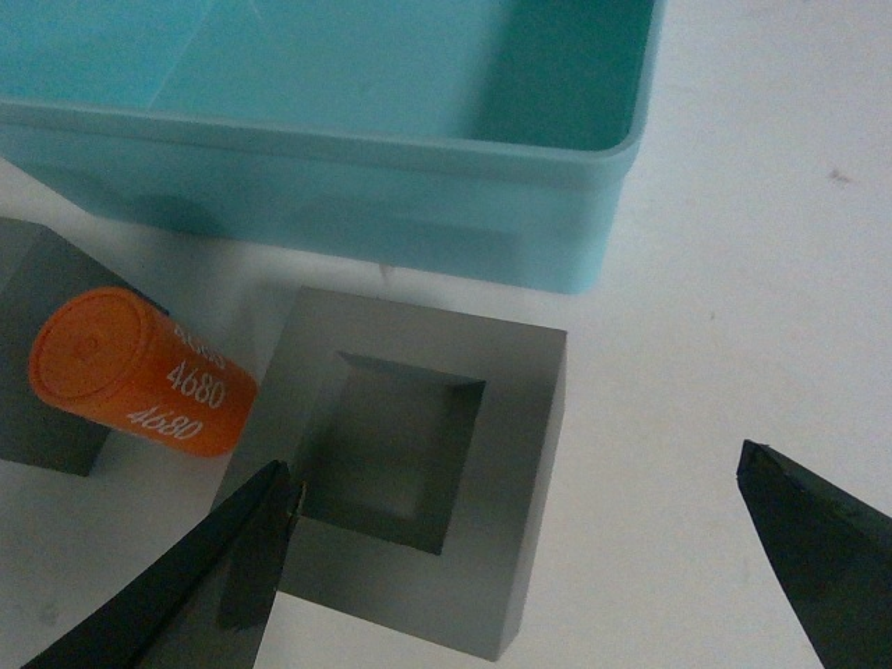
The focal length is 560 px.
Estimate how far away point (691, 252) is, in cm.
25.6
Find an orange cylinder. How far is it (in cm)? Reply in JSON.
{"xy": [113, 363], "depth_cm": 18.8}
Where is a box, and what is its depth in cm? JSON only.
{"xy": [413, 417], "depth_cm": 17.0}
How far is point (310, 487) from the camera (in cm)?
16.7
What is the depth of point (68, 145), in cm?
24.1
